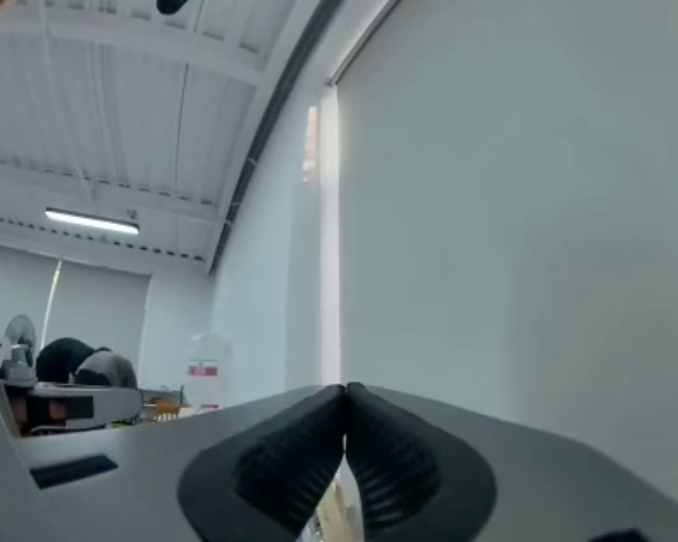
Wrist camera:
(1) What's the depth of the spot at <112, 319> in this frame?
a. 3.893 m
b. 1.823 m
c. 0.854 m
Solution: a.
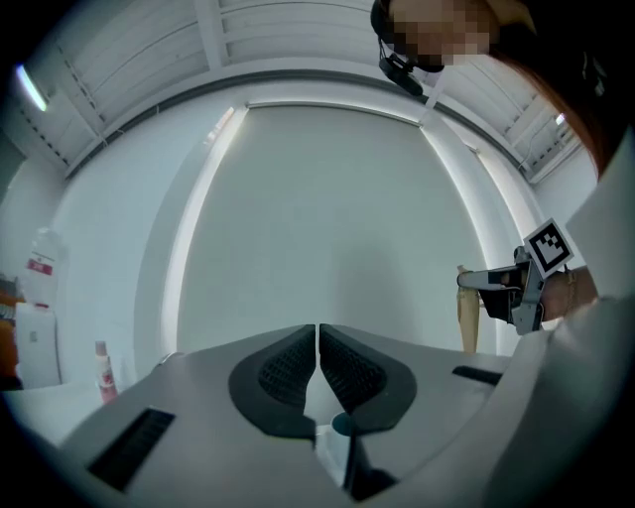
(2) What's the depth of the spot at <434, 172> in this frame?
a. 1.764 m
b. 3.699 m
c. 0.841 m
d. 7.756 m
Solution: c.
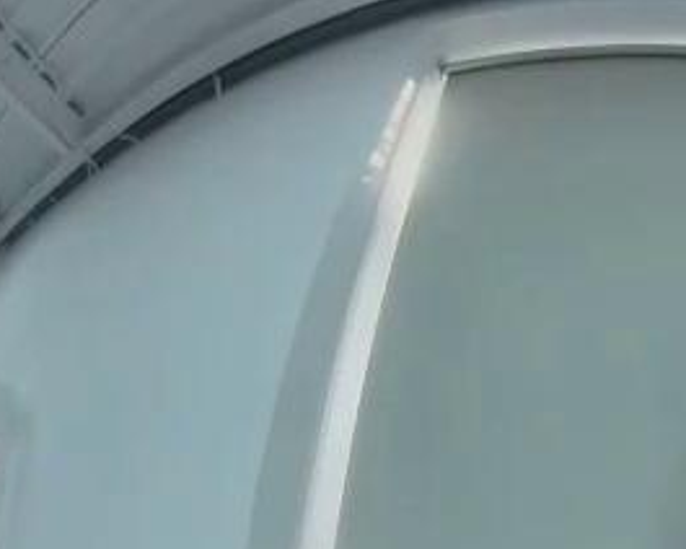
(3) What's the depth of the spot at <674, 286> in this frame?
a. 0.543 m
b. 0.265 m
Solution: a.
